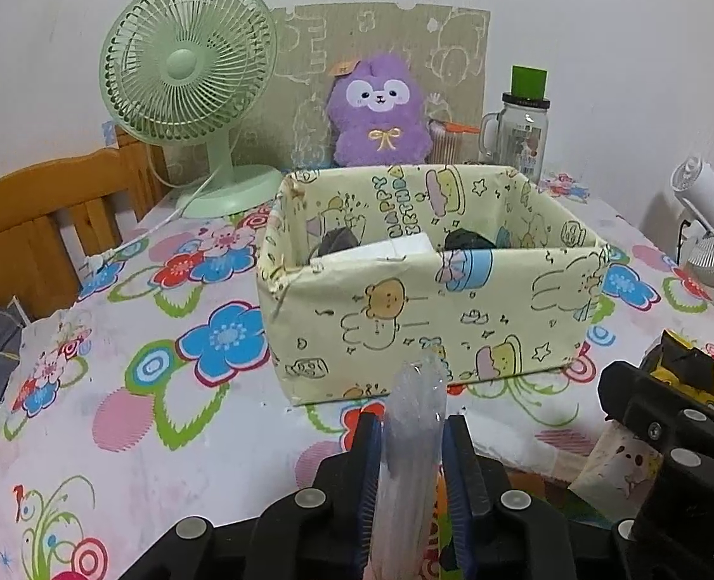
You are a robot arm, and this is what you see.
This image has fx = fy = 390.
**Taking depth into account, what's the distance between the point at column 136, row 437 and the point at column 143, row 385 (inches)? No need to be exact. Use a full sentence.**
From the point at column 136, row 437 to the point at column 143, row 385 it is 2 in.

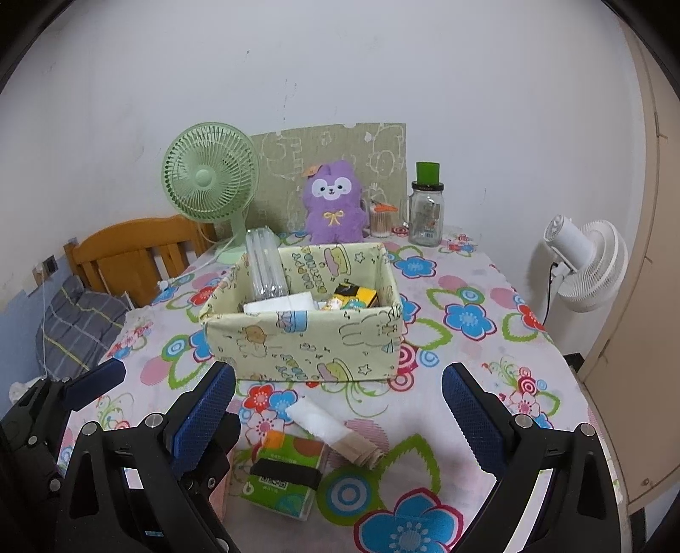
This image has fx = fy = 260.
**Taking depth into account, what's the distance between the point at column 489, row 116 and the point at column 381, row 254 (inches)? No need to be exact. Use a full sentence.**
From the point at column 489, row 116 to the point at column 381, row 254 it is 22 in.

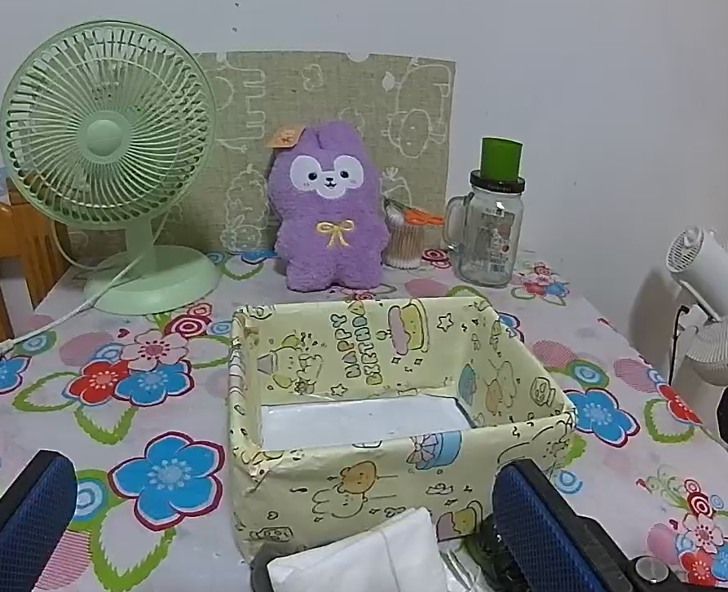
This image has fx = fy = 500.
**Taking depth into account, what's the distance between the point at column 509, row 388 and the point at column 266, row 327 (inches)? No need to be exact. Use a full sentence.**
From the point at column 509, row 388 to the point at column 266, row 327 it is 7 in.

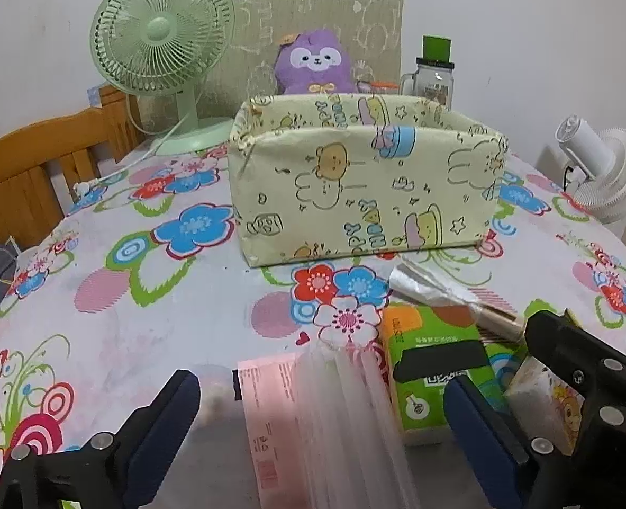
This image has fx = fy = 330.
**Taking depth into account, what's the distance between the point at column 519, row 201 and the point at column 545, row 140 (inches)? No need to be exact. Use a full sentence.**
From the point at column 519, row 201 to the point at column 545, row 140 it is 24 in.

